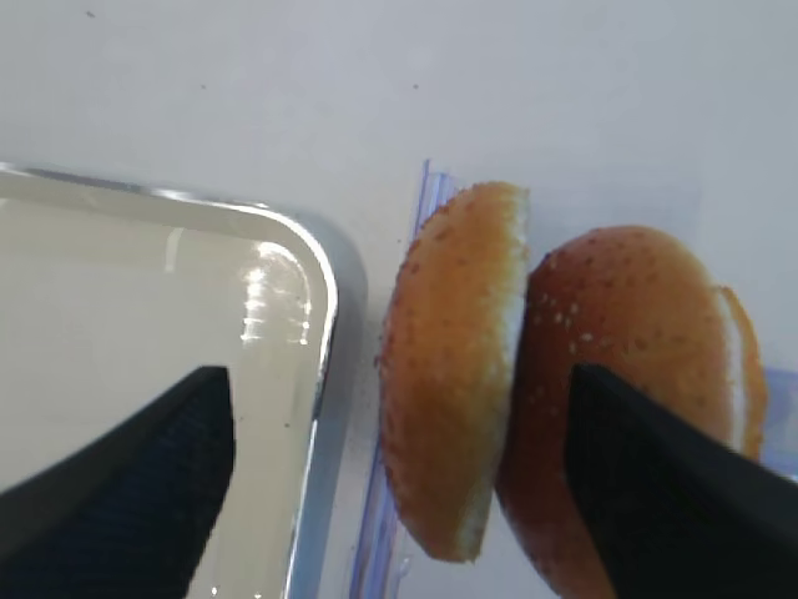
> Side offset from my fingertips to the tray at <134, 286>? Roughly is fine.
Left 9 cm.
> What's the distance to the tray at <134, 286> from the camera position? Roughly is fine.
About 21 cm.
